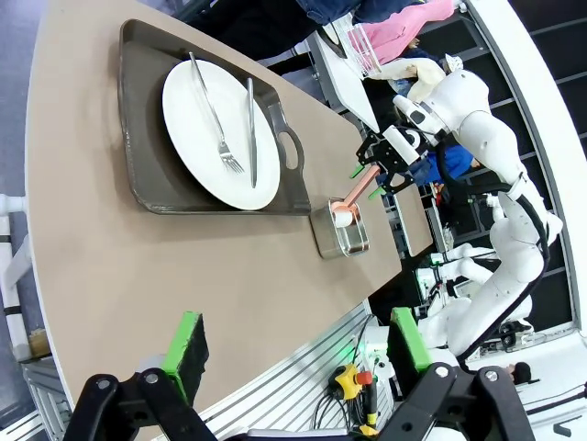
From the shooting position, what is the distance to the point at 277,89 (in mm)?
747

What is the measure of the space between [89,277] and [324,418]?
71.4 cm

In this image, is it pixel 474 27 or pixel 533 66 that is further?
pixel 474 27

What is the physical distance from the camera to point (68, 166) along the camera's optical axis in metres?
0.276

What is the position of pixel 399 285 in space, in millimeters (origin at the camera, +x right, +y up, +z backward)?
(675, -378, -2020)

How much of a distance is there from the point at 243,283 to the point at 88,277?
0.226 m

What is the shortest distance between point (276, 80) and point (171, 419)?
30.96 inches

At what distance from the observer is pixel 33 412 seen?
636 mm

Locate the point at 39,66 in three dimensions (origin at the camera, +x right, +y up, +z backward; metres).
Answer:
(-0.275, 0.172, -0.256)

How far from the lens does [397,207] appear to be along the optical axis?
82.22 inches

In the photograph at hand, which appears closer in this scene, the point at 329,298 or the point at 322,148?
the point at 329,298

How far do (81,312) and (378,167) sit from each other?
0.599 metres

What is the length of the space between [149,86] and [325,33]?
1198mm

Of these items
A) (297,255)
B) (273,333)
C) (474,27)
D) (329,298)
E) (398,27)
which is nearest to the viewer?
(273,333)

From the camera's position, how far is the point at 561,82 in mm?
3190

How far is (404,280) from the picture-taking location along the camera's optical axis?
2.002 metres

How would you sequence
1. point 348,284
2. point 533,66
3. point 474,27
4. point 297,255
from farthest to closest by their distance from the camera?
point 474,27 → point 533,66 → point 348,284 → point 297,255

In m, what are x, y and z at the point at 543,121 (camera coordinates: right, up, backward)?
(3.381, 1.398, -3.441)

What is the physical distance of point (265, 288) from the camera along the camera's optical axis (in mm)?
495

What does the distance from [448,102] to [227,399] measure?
703mm

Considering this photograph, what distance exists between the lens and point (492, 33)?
11.936 feet

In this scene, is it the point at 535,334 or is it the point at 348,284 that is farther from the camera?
the point at 535,334

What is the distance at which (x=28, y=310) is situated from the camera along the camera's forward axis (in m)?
0.833
